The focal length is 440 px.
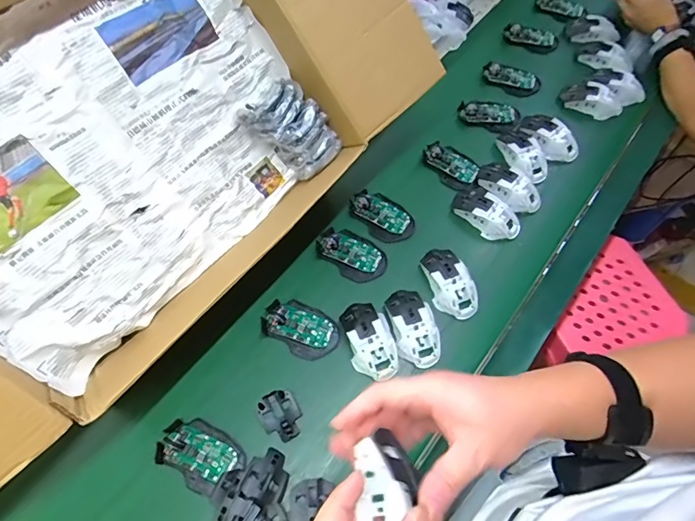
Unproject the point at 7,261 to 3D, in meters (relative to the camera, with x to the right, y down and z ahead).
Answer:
(-0.371, 0.001, 0.482)

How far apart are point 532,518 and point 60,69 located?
0.654m

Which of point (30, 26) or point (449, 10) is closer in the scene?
point (30, 26)

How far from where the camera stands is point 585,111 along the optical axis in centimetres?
83.8

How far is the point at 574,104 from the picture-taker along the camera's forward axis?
2.743 feet

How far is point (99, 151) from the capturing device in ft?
1.748

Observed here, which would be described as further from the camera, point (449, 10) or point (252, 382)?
point (449, 10)

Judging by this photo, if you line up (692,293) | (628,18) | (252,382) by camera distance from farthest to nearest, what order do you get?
(692,293) > (628,18) > (252,382)

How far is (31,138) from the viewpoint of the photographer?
49.1 centimetres

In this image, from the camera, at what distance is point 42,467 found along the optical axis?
575mm

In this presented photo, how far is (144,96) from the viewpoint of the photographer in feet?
1.831

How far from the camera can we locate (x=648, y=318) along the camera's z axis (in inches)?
37.36

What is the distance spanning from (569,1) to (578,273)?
2.256ft

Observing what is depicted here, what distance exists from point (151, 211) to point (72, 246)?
3.99 inches

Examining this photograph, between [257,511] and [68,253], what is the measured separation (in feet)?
1.241

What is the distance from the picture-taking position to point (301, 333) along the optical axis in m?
0.644

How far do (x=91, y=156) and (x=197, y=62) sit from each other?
18.4 cm

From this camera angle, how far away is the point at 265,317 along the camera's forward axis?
25.83 inches

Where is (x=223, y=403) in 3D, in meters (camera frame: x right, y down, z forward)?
(-0.173, 0.200, 0.615)

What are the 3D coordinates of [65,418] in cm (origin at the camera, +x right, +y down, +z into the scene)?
(-29.1, 16.4, 45.5)

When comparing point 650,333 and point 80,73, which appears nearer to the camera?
point 80,73

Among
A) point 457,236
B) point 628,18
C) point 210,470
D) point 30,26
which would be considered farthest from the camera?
point 628,18

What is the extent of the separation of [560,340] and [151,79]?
89.9 centimetres
